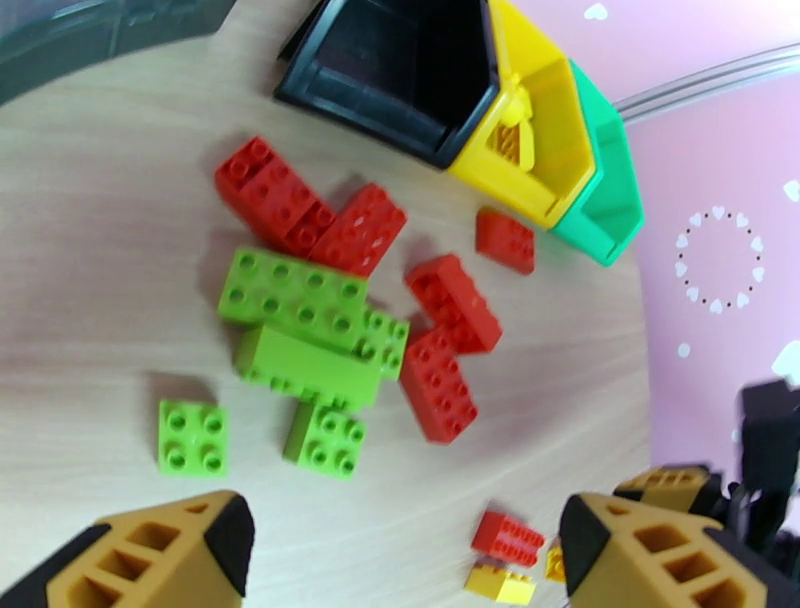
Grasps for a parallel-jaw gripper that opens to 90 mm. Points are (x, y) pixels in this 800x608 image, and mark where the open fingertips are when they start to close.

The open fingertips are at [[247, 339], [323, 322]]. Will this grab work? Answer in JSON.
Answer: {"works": false, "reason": "too_narrow"}

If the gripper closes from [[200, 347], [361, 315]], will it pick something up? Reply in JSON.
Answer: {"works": true}

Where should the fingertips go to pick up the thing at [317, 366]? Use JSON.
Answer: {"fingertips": [[214, 384], [248, 241]]}

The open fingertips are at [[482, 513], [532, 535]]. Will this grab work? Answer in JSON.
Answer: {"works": true}

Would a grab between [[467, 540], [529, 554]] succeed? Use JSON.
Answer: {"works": true}

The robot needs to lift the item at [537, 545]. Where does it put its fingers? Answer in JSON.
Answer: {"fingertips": [[468, 550], [533, 523]]}

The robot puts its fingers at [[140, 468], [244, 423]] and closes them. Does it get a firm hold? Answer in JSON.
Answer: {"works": true}

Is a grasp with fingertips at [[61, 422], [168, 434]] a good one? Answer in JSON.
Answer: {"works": false, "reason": "finger_hits_object"}

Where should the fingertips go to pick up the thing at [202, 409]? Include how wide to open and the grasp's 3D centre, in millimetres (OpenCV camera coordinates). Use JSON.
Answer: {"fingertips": [[134, 432], [243, 439]], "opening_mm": 53, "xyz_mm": [-94, 55, 162]}

